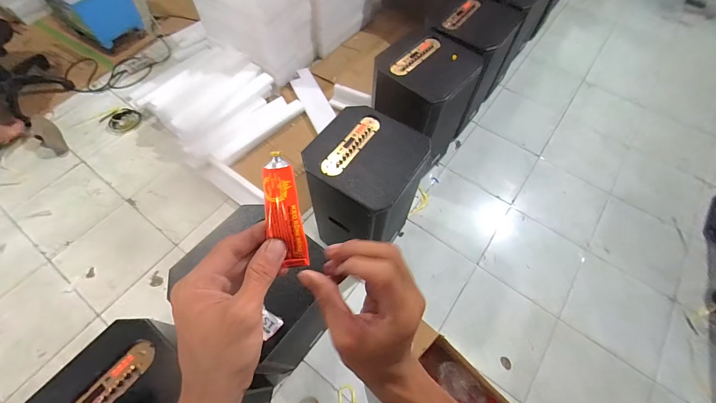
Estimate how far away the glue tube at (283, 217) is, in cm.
24.8
